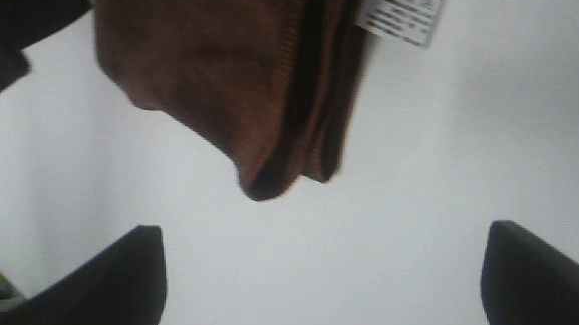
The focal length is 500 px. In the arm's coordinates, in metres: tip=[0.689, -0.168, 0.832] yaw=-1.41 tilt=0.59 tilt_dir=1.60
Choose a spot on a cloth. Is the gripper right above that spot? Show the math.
Cloth: pixel (226, 32)
Going straight down, the gripper lands at: (434, 166)
Error right in the picture ≈ -0.093 m
Error up in the picture ≈ 0.043 m
Picture right, in the arm's axes = (cos(yaw), sin(yaw)) = (cos(-1.41), sin(-1.41)) = (0.160, -0.987)
Picture up, in the arm's axes = (-sin(yaw), cos(yaw)) = (0.987, 0.160)
Move = error right × picture right + error up × picture up = -0.093 × (0.160, -0.987) + 0.043 × (0.987, 0.160) = (0.028, 0.099) m
Goal = tip + move = (0.689, -0.168) + (0.028, 0.099) = (0.717, -0.069) m
Length of the move = √(0.028² + 0.099²) = 0.103 m
Lined up (within 0.02 m)? 0.103 ≥ 0.02, so no
